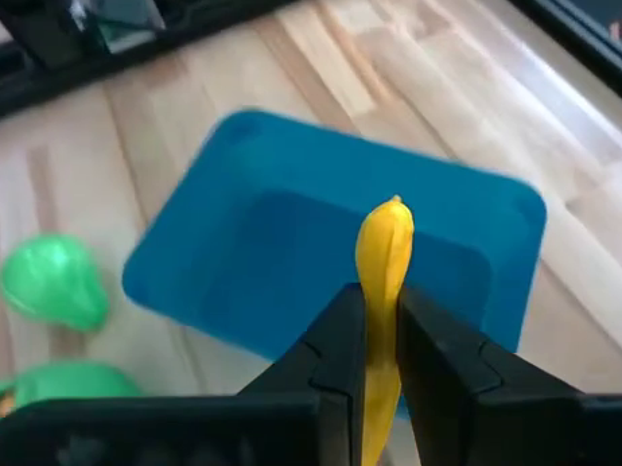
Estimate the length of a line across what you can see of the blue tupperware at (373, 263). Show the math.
Actual span ≈ 19.2 cm
Edge pixels: (163, 207), (526, 304)
Span in pixels = √((526 - 163)² + (304 - 207)²) = 376 px
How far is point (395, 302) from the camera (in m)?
0.104
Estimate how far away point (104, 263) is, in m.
0.293
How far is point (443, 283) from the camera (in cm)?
27.0
